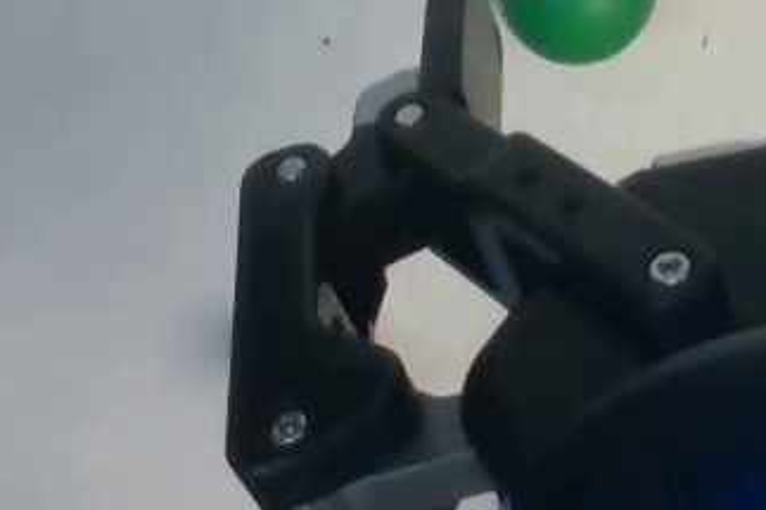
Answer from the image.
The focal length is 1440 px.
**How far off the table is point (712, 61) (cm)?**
0.0 cm

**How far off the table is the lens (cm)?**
35.4 cm

